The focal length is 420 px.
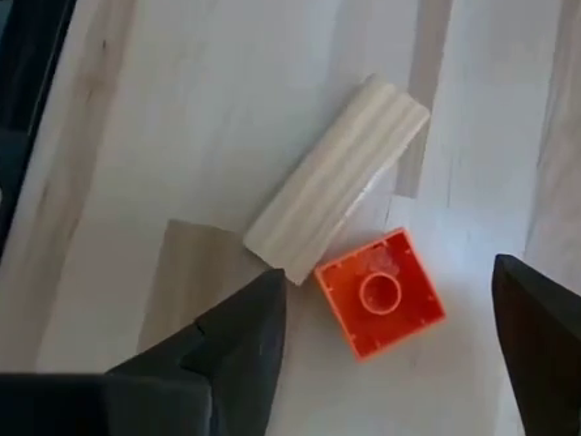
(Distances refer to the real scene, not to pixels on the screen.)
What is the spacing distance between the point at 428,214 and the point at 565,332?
0.09 meters

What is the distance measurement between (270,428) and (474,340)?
77 mm

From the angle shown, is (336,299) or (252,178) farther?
(252,178)

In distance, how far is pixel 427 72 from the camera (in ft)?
0.51

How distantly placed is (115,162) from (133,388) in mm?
131

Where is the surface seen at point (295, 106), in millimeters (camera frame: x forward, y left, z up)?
(157, -2, 41)

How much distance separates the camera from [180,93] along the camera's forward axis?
0.16m

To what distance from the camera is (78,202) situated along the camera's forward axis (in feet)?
0.52

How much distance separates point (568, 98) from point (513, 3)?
43 millimetres

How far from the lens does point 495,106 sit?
15.2 cm

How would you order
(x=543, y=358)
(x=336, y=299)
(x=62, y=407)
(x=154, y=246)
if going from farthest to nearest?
(x=154, y=246) → (x=336, y=299) → (x=543, y=358) → (x=62, y=407)

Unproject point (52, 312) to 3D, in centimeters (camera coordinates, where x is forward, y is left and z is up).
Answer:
(15.4, 8.2, -3.3)

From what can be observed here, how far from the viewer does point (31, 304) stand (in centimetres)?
15.5

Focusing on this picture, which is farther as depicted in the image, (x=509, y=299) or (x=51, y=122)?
(x=51, y=122)

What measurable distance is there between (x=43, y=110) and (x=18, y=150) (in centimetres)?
1.7

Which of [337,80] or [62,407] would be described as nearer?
[62,407]

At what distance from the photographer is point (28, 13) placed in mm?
160

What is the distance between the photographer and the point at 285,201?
138 millimetres

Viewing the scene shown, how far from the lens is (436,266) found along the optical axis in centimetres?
14.8

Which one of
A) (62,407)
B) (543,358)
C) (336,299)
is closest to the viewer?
(62,407)

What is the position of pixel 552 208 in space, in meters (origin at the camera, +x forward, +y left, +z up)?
(0.147, -0.097, 0.004)

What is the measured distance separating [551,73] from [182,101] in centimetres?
14.0

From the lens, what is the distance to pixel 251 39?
16.0 centimetres
